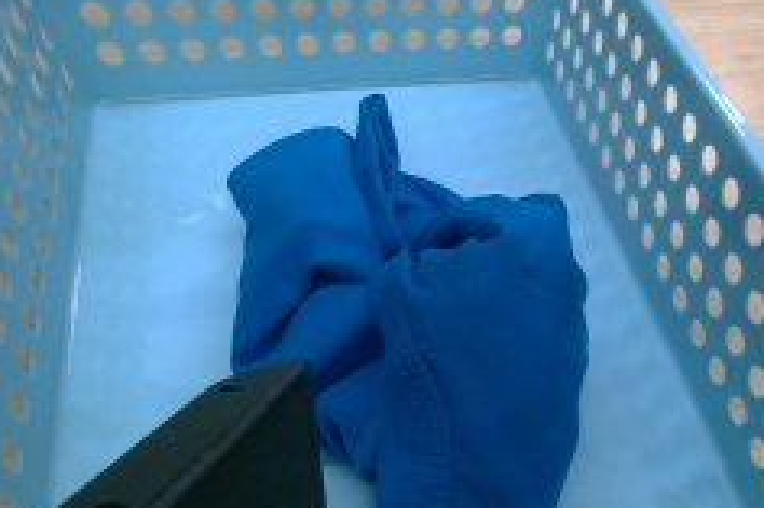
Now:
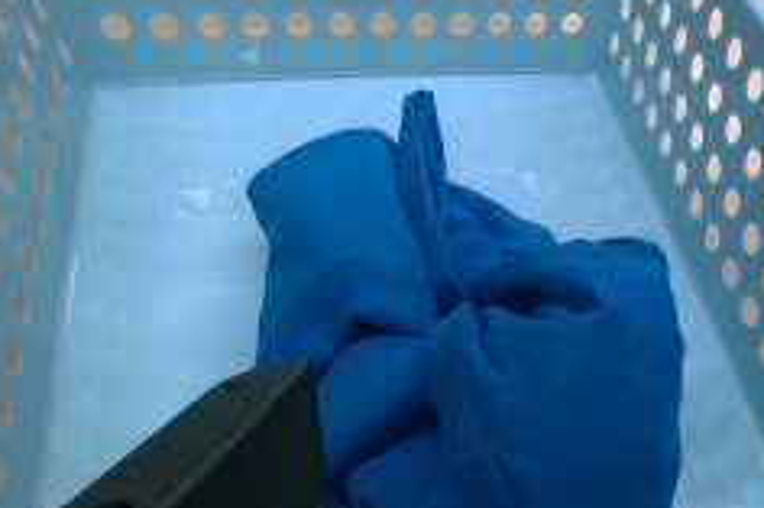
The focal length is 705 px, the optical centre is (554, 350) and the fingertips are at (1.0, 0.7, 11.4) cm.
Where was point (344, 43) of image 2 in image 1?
[311, 61]
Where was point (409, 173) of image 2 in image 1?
[362, 157]
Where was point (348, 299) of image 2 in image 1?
[308, 253]
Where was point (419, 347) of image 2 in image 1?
[367, 288]
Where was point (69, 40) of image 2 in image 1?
[71, 66]
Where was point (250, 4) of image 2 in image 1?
[227, 30]
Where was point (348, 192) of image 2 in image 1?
[310, 174]
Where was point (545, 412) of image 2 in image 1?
[460, 317]
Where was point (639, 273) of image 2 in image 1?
[540, 214]
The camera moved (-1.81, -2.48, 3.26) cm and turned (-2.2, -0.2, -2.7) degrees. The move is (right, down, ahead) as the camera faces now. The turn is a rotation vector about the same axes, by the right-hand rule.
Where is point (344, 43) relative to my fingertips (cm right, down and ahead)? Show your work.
In image 1: (311, 61)
Lens distortion: small
Corrected for the turn = (311, 61) rotated by (2.2, 0.2, 2.7) degrees = (324, 18)
Shift in y = 18 - 43 = -25 px
Pixels from centre = 18 - 350 = -332 px
Depth = (focal length * move down - pixels from centre * move ahead) / shift = (705 * (-2.48) - (-332) * 3.26) / (-25) = (-1748.4 - (-1082.32)) / (-25) = -666.08 / (-25) = 26.6 cm
Right of the camera = (x - centre x) * depth / focal length = (344 - 554) * 26.6 / 705 = -7.9 cm
Down from the camera = (y - centre y) * depth / focal length = (43 - 350) * 26.6 / 705 = -11.6 cm
Offset = (right, down, depth) - fingertips = (-7.9, -11.6, 26.6) - (1.0, 0.7, 11.4) = (-8.9, -12.3, 15.2) cm
If I closed now, would that point be between the fingertips? no
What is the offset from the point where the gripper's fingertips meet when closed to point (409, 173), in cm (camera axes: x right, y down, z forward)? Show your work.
In image 1: (362, 157)
Lens distortion: small
Corrected for the turn = (362, 157) rotated by (2.2, 0.2, 2.7) degrees = (372, 119)
Shift in y = 119 - 173 = -54 px
Pixels from centre = 119 - 350 = -231 px
Depth = (focal length * move down - pixels from centre * move ahead) / shift = (705 * (-2.48) - (-231) * 3.26) / (-54) = (-1748.4 - (-753.06)) / (-54) = -995.34 / (-54) = 18.4 cm
Right of the camera = (x - centre x) * depth / focal length = (409 - 554) * 18.4 / 705 = -3.8 cm
Down from the camera = (y - centre y) * depth / focal length = (173 - 350) * 18.4 / 705 = -4.6 cm
Offset = (right, down, depth) - fingertips = (-3.8, -4.6, 18.4) - (1.0, 0.7, 11.4) = (-4.8, -5.3, 7.0) cm
If I closed now, would that point be between the fingertips? no
